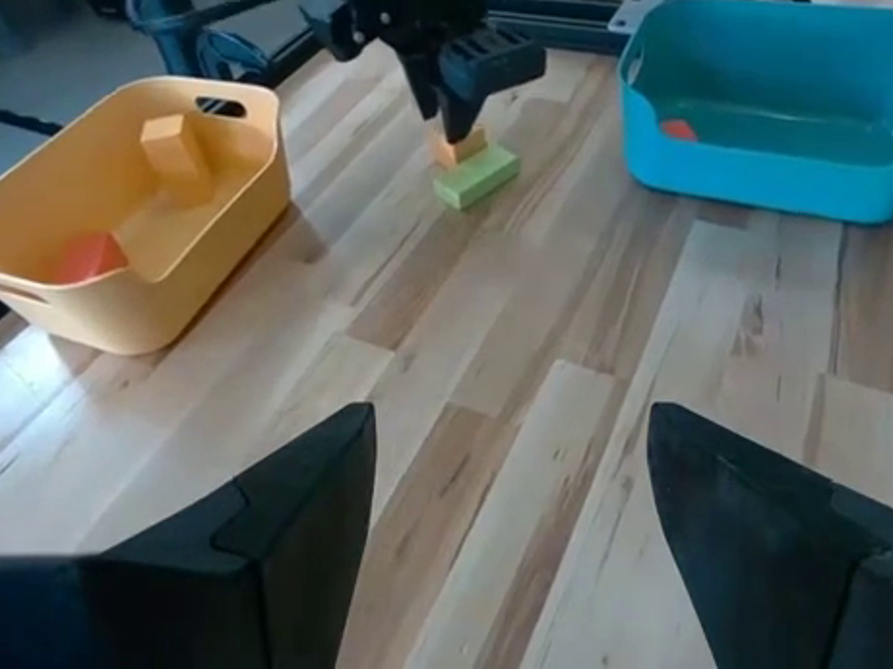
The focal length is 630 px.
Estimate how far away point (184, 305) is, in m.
0.392
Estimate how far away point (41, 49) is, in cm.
285.1
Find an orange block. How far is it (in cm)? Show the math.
Pixel: (93, 254)
Edges: (57, 265), (122, 246)
Span in the image = sqrt((122 - 57)^2 + (265 - 246)^2) = 68 px
Actual span: about 4.3 cm
Depth = focal length * actual span / span in the image = 630 * 4.3 / 68 = 39.8 cm
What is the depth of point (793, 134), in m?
0.466
